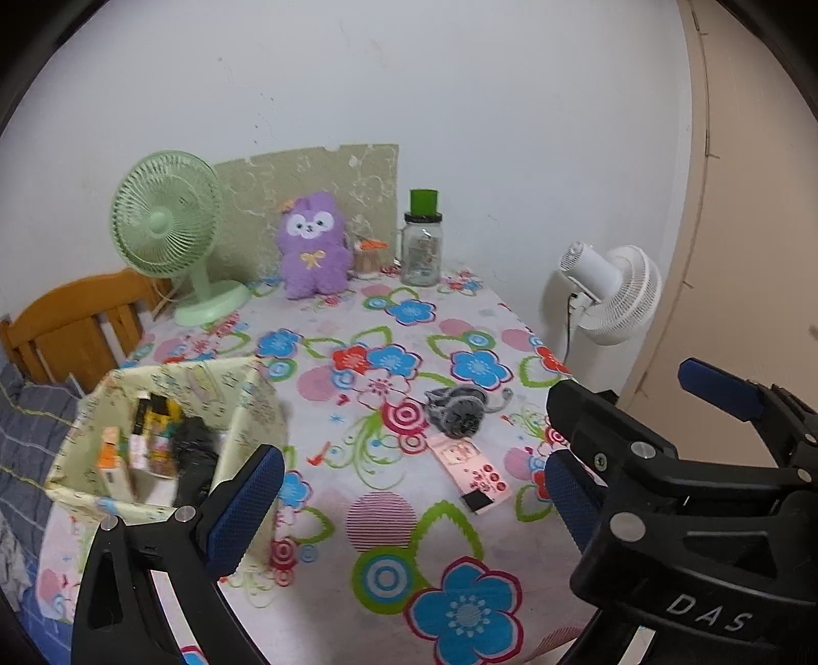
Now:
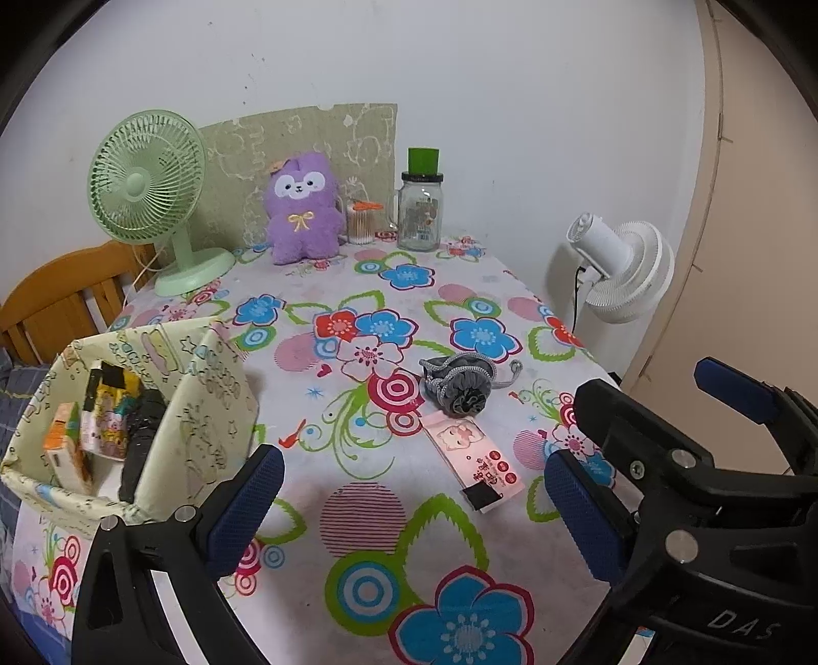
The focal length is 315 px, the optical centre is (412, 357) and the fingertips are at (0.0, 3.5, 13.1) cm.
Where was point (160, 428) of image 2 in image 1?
[224, 450]
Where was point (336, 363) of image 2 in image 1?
[353, 394]
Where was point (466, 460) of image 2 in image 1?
[464, 472]
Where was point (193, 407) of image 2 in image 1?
[246, 433]
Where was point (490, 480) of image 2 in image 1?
[484, 488]
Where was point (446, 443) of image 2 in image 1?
[448, 459]
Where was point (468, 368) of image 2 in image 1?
[465, 398]
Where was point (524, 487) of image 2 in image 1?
[512, 494]
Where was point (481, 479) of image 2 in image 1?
[477, 487]
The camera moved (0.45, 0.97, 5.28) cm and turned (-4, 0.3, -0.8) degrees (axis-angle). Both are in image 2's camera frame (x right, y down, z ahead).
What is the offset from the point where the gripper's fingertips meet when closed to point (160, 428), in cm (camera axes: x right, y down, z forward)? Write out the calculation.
Same point in image 1: (224, 450)
Lens distortion: too large to triangulate
Depth by eye ~ 11.4 cm
Right of the camera ~ -12.3 cm
Down from the camera ~ 3.4 cm
Offset = (right, down, depth) - fingertips = (-12.3, 3.4, 11.4) - (0.0, 3.5, 13.1) = (-12.3, -0.1, -1.7) cm
Would closing now pinch that exact spot? no
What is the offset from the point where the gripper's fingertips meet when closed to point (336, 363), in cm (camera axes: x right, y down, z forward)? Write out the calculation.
Same point in image 1: (353, 394)
Lens distortion: small
Corrected for the turn = (353, 394) rotated by (4, -0.3, 0.8) degrees = (351, 371)
Shift in x = 351 - 336 = 15 px
Pixels from centre = 351 - 412 = -61 px
Depth = (focal length * move right - pixels from centre * move ahead) / shift = (315 * 0.45 - (-61) * 5.28) / 15 = (141.75 - (-322.08)) / 15 = 463.83 / 15 = 30.9 cm
Right of the camera = (x - centre x) * depth / focal length = (336 - 412) * 30.9 / 315 = -7.5 cm
Down from the camera = (y - centre y) * depth / focal length = (363 - 357) * 30.9 / 315 = 0.6 cm
Offset = (right, down, depth) - fingertips = (-7.5, 0.6, 30.9) - (0.0, 3.5, 13.1) = (-7.5, -2.9, 17.8) cm
Would closing now pinch that exact spot? no
